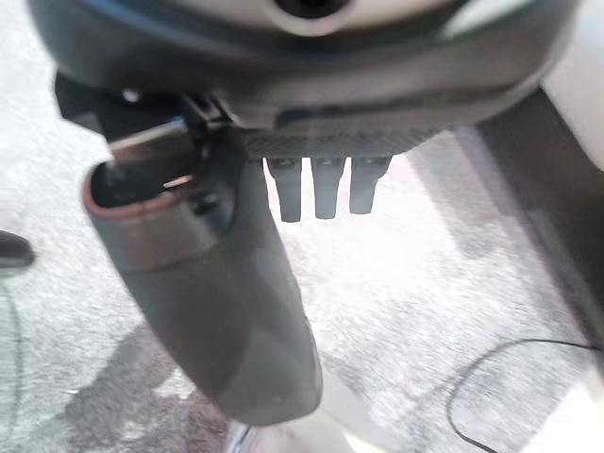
camera to pixel <278, 119> longer than camera to pixel <213, 420>?
no
Estimate how far from the lens pixel <109, 333> is. I need it in millimetres.
I'd estimate 424 mm.
Could you estimate how far pixel <452, 434> is from the camera (millimetres)?
That's 453 mm.
Is pixel <22, 284> in excess of 190 mm from the lens?
yes
How far off is pixel <415, 408> from whoever took this picture (millimetres)?
455 mm or so.
